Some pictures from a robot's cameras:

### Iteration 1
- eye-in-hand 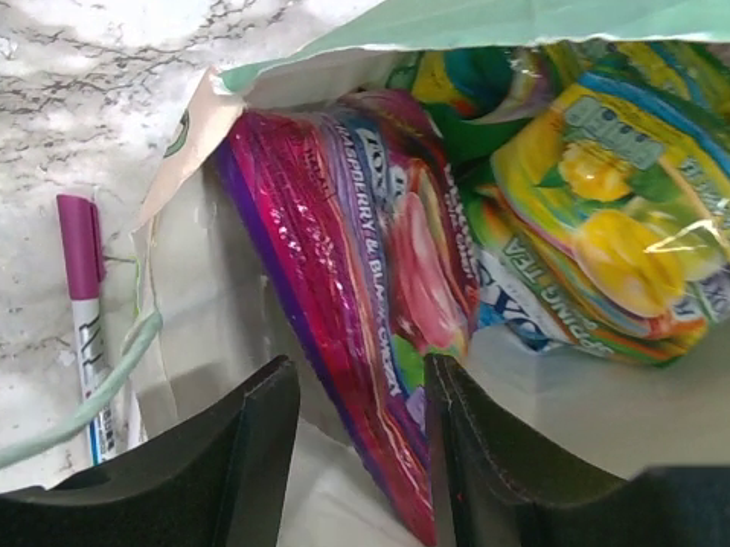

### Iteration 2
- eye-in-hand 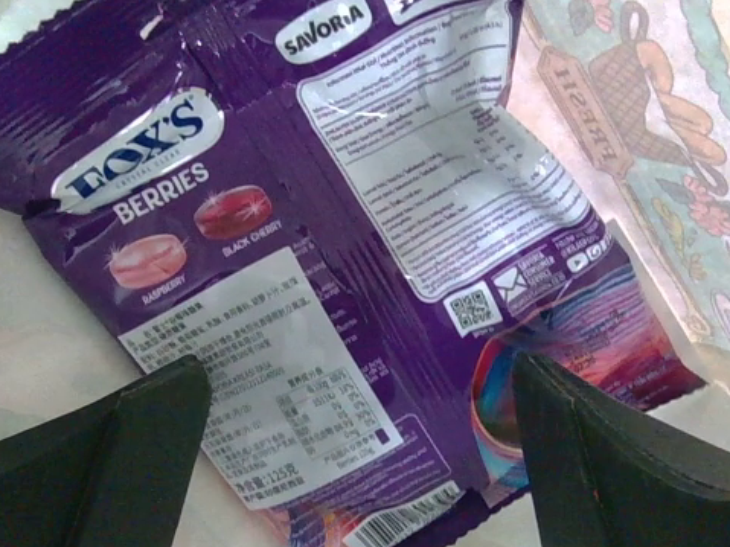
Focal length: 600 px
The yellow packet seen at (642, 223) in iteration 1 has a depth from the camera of 0.224 m.
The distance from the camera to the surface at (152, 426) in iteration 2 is 0.115 m.
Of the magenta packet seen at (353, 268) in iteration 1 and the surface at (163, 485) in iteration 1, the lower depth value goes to the surface at (163, 485) in iteration 1.
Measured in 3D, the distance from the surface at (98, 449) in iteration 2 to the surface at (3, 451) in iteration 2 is 0.013 m.
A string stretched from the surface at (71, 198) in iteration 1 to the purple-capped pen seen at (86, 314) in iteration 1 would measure 0.046 m.
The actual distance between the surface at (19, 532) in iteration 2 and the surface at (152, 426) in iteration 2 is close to 0.042 m.
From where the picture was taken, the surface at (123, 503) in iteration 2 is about 0.101 m away.
